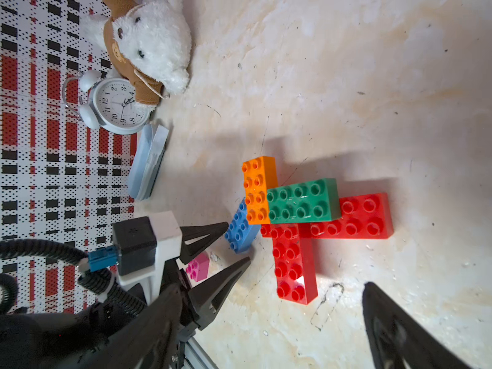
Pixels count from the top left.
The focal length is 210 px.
### To bring the blue brick located at x=241, y=233 over to the orange brick located at x=258, y=169, does the robot need to move it down or up in the image? Answer in JSON.
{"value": "up"}

### hey, quick one: if someone slid the green brick located at x=307, y=201 over to the blue brick located at x=241, y=233, would it be getting closer to the camera or farther from it? Answer in JSON.
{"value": "farther"}

### Using the wrist camera's axes, express the position of the orange brick located at x=258, y=169 relative to the green brick located at x=307, y=201 as left/right, up/down and forward/back distances. Report lengths in millimetres. Use signs: + is left and down and forward. Answer in JSON.
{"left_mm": 42, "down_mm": -27, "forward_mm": 37}

